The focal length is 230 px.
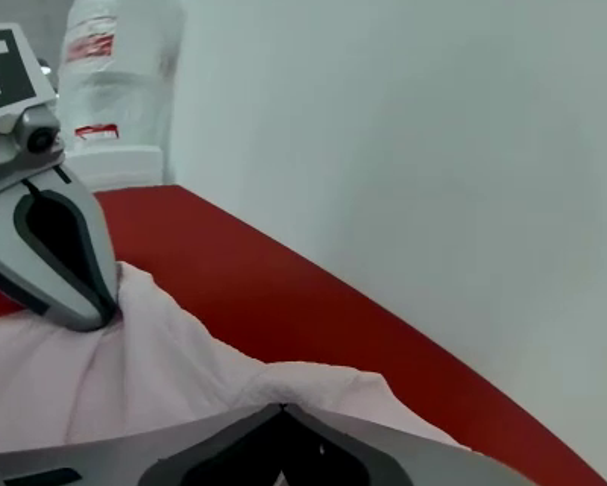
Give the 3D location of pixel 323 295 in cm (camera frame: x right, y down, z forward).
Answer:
(2.0, 4.9, 21.4)

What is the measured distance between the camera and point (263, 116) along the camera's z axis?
304mm

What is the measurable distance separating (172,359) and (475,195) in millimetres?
236

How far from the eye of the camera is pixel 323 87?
237 mm

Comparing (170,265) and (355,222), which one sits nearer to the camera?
(170,265)

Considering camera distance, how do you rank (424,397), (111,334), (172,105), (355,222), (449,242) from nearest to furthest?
(111,334), (424,397), (449,242), (355,222), (172,105)

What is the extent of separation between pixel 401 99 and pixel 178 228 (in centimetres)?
28.9

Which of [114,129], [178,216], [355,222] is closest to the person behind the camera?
[355,222]

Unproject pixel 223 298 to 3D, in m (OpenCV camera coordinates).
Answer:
(-0.065, 0.044, 0.175)

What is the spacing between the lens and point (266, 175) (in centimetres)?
31.3

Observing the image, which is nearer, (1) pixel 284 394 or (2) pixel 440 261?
(1) pixel 284 394

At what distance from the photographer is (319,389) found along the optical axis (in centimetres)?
10.0

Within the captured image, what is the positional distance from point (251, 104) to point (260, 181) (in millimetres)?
117

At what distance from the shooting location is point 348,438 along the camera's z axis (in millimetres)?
61

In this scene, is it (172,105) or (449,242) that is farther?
(172,105)

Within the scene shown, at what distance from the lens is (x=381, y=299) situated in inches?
8.68

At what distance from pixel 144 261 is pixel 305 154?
0.21 meters

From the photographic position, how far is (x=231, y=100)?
0.35 meters

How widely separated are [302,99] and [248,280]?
0.21 metres

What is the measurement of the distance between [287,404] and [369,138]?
0.23 m

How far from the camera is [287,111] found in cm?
27.5

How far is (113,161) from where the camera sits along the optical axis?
409mm

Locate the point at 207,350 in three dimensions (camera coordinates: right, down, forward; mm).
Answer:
(-54, 58, 111)
